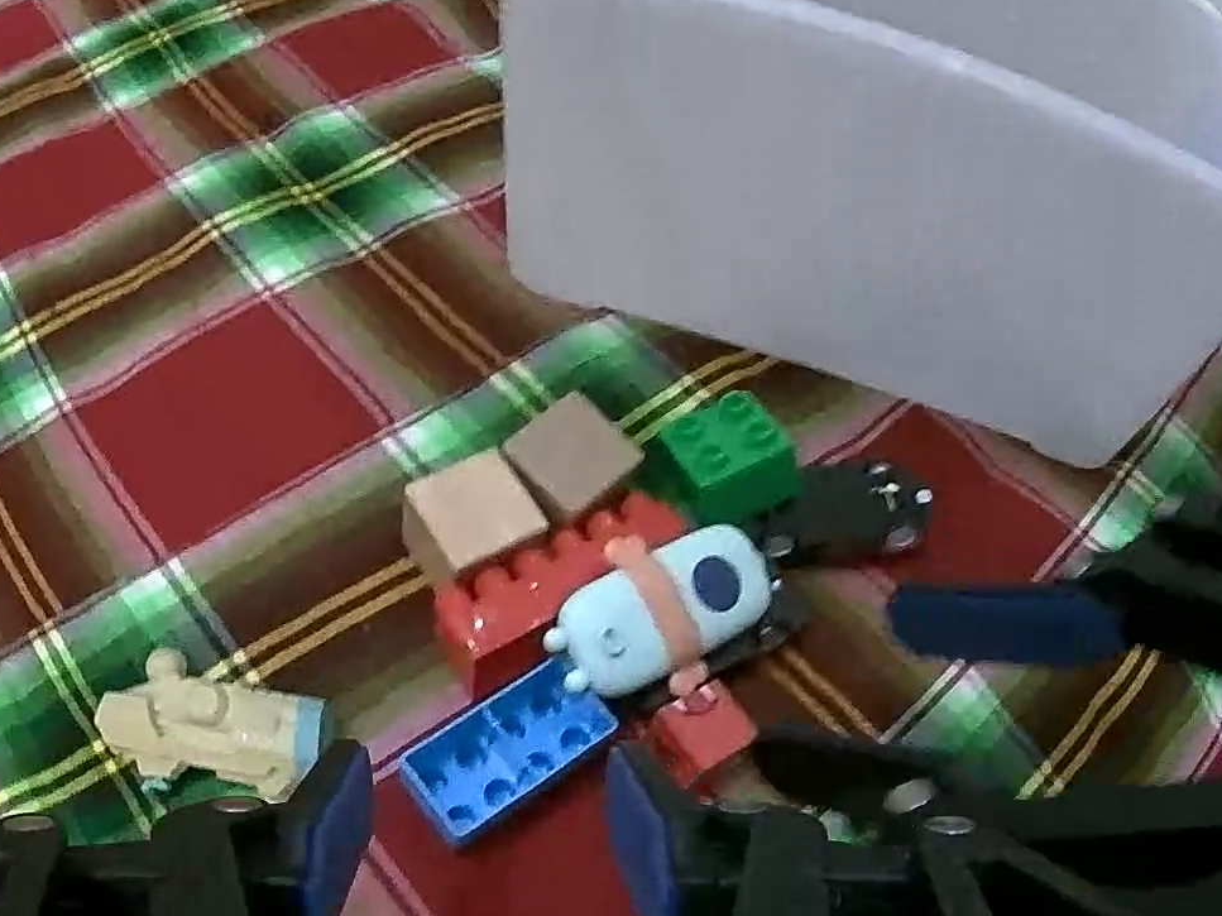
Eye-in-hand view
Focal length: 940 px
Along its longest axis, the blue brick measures 5 cm.
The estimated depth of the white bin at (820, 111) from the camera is 22 cm.
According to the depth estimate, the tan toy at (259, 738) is 22 cm from the camera.
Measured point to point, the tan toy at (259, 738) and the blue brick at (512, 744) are 6 cm apart.
